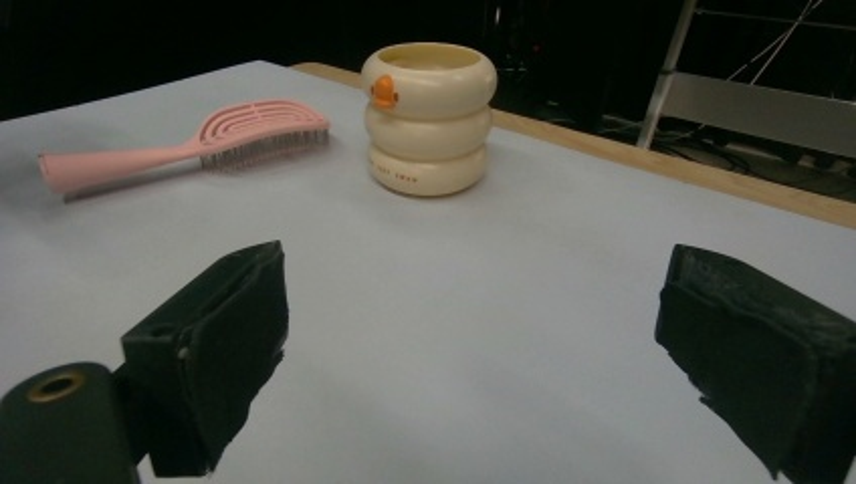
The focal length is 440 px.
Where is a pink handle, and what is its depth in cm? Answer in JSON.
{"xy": [75, 172], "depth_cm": 32.4}
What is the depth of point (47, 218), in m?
0.320
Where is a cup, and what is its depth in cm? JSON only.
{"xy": [429, 79], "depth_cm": 29.6}
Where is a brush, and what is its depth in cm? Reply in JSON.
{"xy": [253, 132], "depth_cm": 37.2}
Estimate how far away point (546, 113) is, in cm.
207.3
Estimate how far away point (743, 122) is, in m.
1.438
